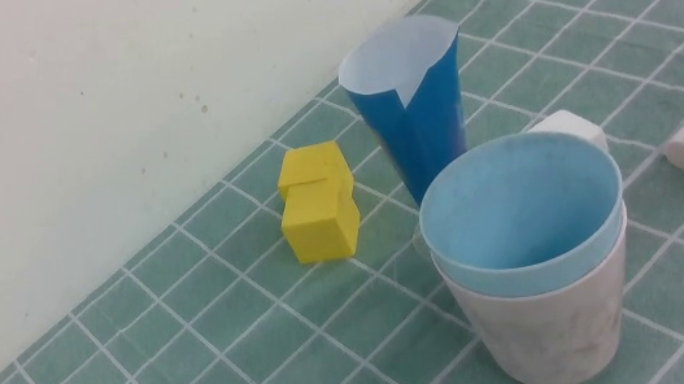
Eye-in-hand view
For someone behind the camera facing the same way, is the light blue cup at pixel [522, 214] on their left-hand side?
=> no
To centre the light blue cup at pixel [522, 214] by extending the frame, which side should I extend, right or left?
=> right
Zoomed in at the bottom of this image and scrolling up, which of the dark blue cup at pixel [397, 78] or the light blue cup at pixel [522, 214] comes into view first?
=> the light blue cup
